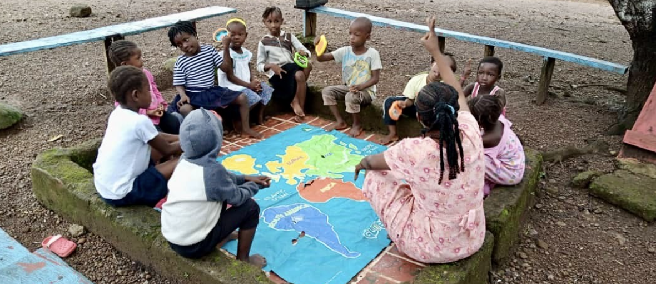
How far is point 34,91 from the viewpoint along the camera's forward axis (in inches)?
235

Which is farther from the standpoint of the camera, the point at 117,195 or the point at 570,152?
the point at 570,152

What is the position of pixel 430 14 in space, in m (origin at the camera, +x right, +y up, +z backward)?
(2.23, 2.79, -10.82)

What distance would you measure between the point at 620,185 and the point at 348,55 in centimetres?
267

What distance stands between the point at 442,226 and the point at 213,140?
4.25ft

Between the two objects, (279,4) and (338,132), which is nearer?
(338,132)

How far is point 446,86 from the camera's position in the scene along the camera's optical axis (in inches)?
99.8

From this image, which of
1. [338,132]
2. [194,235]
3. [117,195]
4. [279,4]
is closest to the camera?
[194,235]

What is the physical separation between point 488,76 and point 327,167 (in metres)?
1.57

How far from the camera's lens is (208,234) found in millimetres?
2602

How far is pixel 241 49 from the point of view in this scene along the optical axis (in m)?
5.14

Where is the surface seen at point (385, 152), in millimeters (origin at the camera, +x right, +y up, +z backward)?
(312, -59, -2682)

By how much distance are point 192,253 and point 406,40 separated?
7.06 metres

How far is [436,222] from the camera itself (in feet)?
8.74

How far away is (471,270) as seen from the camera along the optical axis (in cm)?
265

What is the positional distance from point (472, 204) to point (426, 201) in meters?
0.25

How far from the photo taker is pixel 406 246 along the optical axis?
282cm

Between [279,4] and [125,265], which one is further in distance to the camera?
[279,4]

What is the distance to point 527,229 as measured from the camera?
3660 millimetres

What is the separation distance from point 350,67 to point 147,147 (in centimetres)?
243

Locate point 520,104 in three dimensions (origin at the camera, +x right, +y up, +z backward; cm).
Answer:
(231, 44, -594)

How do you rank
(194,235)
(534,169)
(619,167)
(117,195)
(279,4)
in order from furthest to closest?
(279,4), (619,167), (534,169), (117,195), (194,235)

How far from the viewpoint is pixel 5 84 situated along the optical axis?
6105 mm
